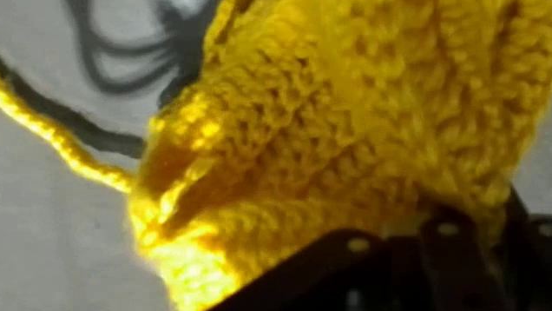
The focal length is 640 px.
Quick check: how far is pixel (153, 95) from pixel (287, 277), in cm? about 17.8 centimetres
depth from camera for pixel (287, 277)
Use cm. about 11.1 centimetres
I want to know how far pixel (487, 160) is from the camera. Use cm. about 13.3 centimetres
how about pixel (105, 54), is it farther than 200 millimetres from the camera yes
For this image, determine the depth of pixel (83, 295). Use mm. about 313 millimetres
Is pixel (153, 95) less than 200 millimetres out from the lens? no
